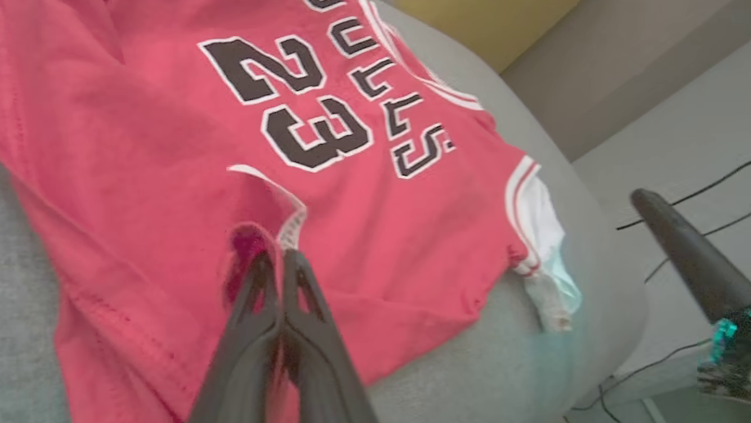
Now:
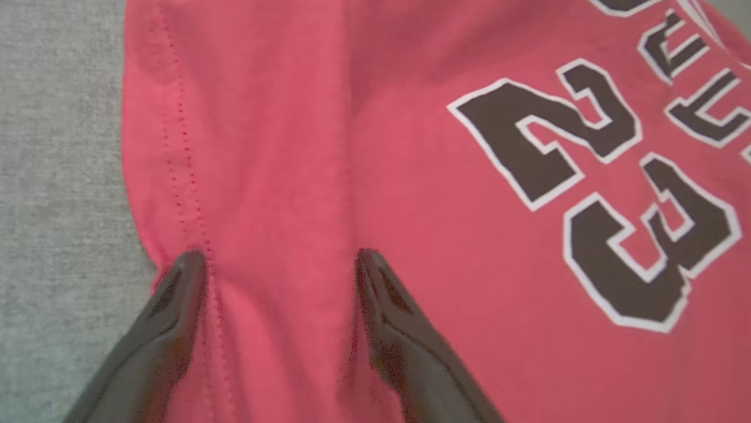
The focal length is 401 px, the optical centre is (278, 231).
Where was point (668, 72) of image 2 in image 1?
[348, 52]
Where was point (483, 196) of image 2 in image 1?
[216, 98]
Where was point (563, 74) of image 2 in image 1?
[279, 42]
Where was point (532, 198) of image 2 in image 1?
[244, 99]
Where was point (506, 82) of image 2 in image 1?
[238, 38]
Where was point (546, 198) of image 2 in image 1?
[253, 101]
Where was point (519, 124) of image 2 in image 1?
[242, 62]
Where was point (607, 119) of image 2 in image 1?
[304, 73]
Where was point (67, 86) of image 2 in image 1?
out of view
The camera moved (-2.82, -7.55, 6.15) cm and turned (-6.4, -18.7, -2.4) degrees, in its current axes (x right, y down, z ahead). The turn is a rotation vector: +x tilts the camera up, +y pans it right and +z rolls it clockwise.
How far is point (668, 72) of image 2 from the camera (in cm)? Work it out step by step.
Same point in image 1: (348, 52)
Lens distortion: too large to triangulate
Estimated depth ~ 15.9 cm
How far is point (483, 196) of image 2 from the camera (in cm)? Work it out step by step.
Same point in image 1: (216, 98)
Lens distortion: small
With the camera's turn undone = (216, 98) rotated by (6.4, 18.7, 2.4) degrees = (355, 45)
Parallax in y = 45 - 196 = -151 px
Pixels from centre = 45 - 231 = -186 px
Depth = (focal length * move down - pixels from centre * move ahead) / parallax = (401 * (-7.55) - (-186) * 6.15) / (-151) = (-3027.55 - (-1143.9)) / (-151) = -1883.65 / (-151) = 12.5 cm
